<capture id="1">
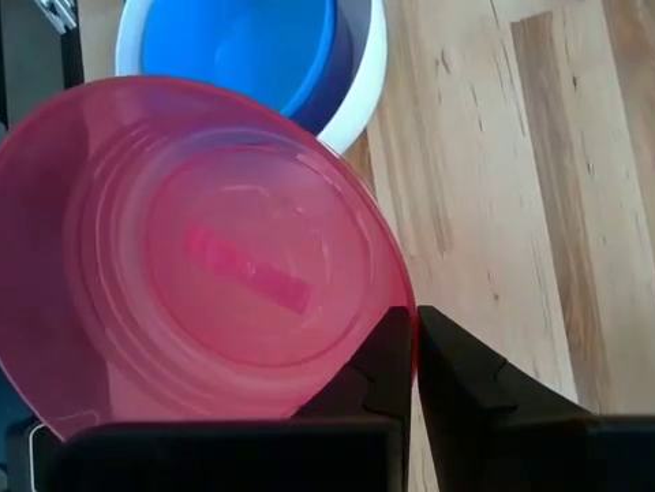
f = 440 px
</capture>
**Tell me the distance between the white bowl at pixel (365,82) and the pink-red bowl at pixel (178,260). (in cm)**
12.2 centimetres

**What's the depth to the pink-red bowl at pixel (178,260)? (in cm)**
15.0 centimetres

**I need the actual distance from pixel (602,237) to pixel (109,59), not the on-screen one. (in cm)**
36.5 centimetres

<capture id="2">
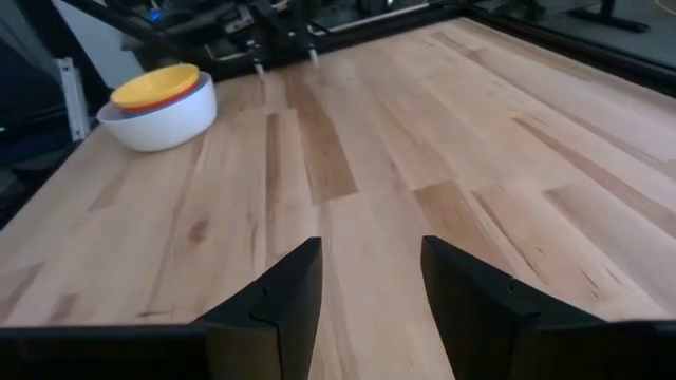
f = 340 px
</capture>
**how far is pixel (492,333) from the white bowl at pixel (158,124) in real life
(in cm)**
47.5 centimetres

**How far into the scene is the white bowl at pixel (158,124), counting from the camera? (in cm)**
44.0 centimetres

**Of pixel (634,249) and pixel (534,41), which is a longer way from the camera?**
pixel (534,41)

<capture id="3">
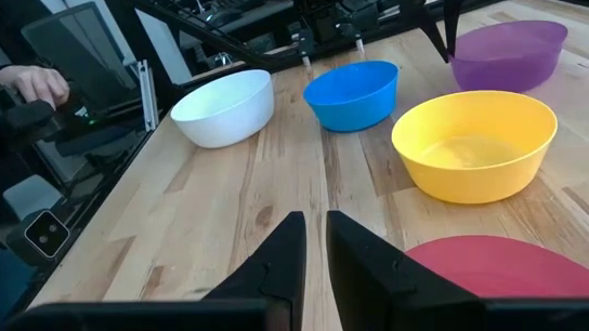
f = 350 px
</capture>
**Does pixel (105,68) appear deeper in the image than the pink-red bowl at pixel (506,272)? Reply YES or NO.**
YES

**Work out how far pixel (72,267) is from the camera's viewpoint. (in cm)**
38.3 centimetres

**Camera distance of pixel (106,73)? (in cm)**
232.4 centimetres

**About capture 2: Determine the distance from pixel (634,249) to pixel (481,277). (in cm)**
21.4 centimetres

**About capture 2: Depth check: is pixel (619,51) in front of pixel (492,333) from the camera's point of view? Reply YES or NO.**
NO

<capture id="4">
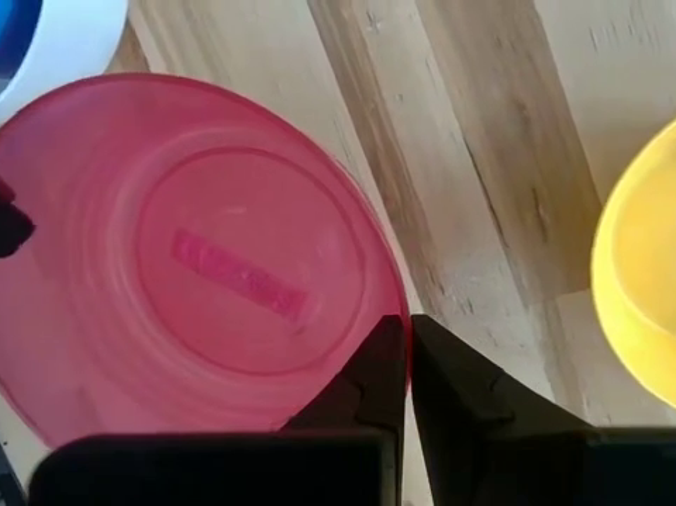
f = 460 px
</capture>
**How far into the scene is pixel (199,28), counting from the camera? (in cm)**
22.6 centimetres

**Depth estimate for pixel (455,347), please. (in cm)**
8.4 centimetres

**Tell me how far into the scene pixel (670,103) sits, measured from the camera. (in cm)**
16.8 centimetres

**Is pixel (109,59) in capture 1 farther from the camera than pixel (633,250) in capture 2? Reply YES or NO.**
YES

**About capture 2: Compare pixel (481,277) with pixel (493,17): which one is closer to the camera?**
pixel (481,277)

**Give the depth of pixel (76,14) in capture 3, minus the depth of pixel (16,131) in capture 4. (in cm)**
212.5 centimetres

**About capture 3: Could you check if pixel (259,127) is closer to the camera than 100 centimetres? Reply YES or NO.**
YES

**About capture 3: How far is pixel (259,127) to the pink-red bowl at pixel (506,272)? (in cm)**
37.7 centimetres

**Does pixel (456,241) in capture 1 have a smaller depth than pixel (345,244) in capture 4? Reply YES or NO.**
NO

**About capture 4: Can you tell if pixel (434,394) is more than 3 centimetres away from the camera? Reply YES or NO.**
YES

